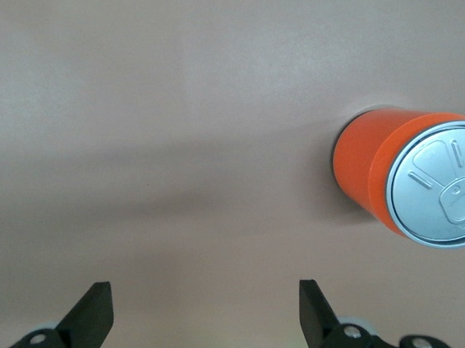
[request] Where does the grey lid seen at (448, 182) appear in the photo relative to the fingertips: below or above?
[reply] above
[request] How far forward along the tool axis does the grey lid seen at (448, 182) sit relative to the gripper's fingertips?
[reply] ~23.1 cm
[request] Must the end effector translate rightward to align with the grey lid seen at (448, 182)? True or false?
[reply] true
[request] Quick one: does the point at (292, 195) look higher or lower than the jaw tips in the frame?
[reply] higher
